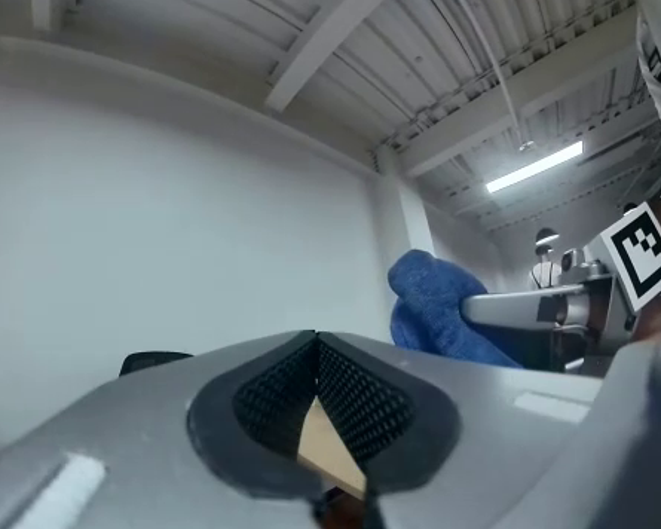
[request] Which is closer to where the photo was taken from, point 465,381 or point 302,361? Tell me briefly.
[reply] That would be point 465,381.
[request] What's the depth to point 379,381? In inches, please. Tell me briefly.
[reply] 2.9 in from the camera.
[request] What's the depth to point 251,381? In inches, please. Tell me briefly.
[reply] Roughly 2.7 in.
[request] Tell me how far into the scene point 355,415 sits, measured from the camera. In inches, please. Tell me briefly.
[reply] Maybe 3.4 in.
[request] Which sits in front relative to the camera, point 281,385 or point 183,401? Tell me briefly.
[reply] Point 183,401 is closer.
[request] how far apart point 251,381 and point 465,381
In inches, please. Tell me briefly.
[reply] It's about 2.8 in.
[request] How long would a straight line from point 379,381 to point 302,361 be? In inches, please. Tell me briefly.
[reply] Somewhere around 1.5 in.
